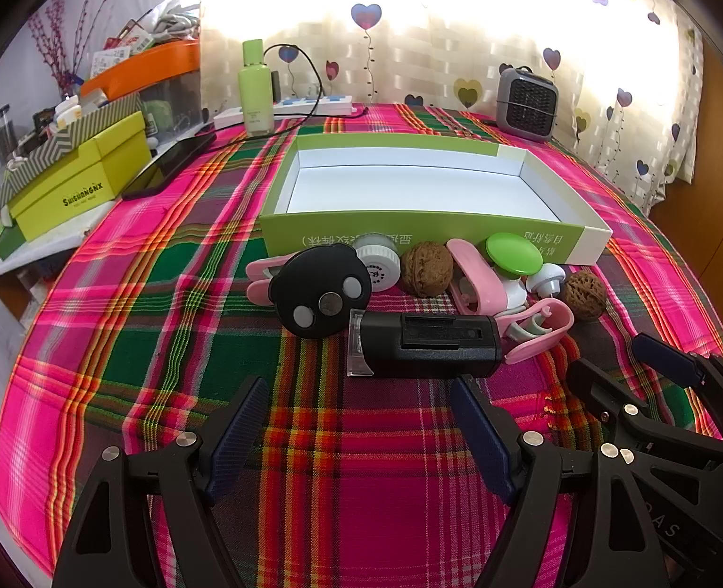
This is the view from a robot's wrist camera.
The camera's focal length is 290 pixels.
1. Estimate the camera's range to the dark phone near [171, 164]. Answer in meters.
about 0.283m
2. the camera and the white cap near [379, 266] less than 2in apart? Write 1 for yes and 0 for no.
0
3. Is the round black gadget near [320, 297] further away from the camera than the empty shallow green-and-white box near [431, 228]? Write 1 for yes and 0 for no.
0
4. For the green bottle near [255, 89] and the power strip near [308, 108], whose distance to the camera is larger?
the power strip
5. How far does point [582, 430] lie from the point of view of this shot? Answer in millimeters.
about 97mm
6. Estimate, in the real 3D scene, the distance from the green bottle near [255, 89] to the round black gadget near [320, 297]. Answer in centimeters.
about 36.3cm
